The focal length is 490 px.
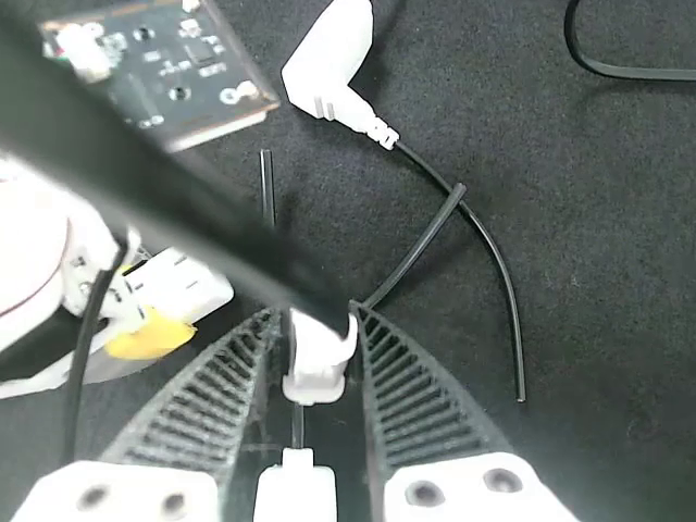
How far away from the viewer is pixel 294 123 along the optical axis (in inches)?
9.62

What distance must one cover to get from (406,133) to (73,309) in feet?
0.523

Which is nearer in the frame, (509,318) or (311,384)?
(311,384)

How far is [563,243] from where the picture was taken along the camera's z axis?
0.210 metres

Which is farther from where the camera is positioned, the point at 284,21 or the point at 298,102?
the point at 284,21

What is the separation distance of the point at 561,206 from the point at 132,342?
18.0cm

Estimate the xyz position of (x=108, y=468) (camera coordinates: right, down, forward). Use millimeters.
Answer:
(-36, 33, 77)

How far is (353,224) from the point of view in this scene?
22.6 centimetres

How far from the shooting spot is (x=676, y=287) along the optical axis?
0.652ft

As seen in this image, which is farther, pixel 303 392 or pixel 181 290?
pixel 181 290

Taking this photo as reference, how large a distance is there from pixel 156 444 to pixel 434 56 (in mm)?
218

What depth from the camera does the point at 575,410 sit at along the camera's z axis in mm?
193

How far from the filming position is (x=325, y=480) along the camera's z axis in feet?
0.587

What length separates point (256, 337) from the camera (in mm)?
115

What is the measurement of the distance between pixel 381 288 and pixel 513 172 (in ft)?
0.260

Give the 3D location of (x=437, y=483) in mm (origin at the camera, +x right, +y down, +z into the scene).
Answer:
(15, 35, 76)

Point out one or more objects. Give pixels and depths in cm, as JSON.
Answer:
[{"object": "white plug", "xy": [315, 369], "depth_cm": 11.8}]

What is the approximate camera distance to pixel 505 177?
0.221 m
